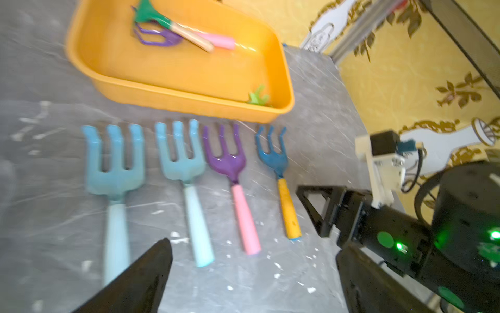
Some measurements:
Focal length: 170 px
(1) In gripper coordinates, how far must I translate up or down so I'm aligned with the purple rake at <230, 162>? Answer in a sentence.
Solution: The up/down move of the end effector in its own frame that lines it up with the purple rake at <230, 162> is 2.8in down.
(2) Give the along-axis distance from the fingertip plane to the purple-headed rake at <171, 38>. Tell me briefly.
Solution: The purple-headed rake at <171, 38>: 14.1in.
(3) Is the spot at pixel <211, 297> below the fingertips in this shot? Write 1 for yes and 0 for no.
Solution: 1.
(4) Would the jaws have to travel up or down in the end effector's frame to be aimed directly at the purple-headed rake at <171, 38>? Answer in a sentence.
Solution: In the end effector's frame, the vertical direction toward the purple-headed rake at <171, 38> is up.
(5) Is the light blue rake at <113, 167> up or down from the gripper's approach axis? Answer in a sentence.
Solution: In gripper coordinates, the vertical direction toward the light blue rake at <113, 167> is down.
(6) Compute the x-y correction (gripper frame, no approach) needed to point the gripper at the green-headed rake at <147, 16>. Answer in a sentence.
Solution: To center the green-headed rake at <147, 16> on the tool axis, the gripper moves 7.8in to the left and 6.0in up.
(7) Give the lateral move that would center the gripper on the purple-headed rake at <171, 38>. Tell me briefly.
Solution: Roughly 6.5in to the left for the purple-headed rake at <171, 38>.
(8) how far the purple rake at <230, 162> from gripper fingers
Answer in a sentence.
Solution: It's 9.0in.
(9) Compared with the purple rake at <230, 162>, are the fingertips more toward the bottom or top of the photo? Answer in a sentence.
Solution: The fingertips are nearer the bottom of the photo than the purple rake at <230, 162>.
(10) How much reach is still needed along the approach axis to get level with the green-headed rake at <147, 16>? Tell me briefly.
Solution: 13.4in more.
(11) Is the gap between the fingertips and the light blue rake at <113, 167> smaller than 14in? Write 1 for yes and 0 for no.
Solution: 1
